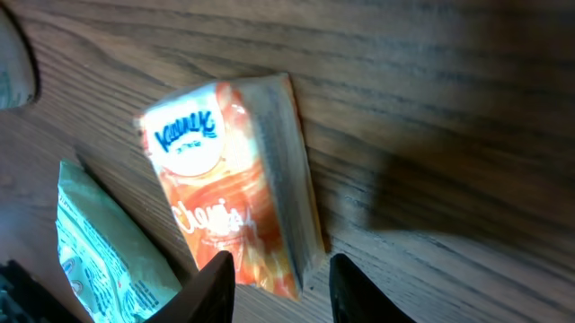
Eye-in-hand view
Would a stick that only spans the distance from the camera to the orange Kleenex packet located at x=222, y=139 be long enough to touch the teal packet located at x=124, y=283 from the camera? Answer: No
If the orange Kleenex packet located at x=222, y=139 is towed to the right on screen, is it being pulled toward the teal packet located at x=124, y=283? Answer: No
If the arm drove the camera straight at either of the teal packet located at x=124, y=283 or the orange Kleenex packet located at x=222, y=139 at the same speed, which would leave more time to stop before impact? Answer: The teal packet
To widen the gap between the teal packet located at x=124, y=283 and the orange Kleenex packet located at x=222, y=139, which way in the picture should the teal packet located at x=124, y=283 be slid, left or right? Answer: Left
